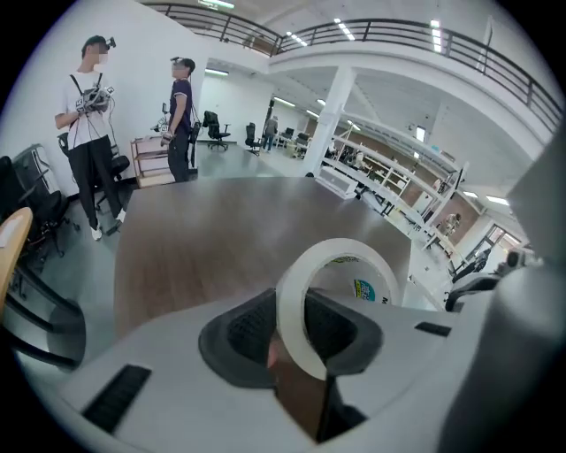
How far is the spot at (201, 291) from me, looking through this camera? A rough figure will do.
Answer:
0.22 metres
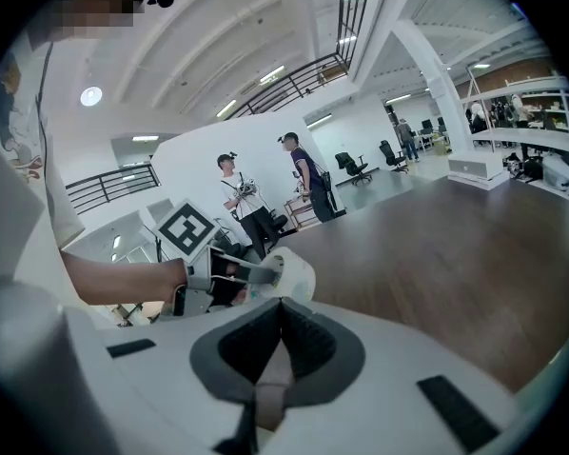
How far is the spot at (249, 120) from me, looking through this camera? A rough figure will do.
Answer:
2.35 metres
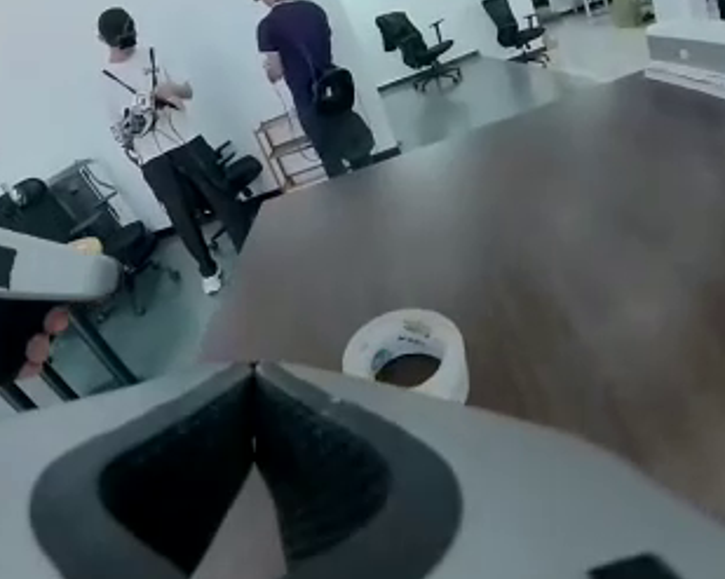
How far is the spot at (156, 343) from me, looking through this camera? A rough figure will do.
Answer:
1.90 metres
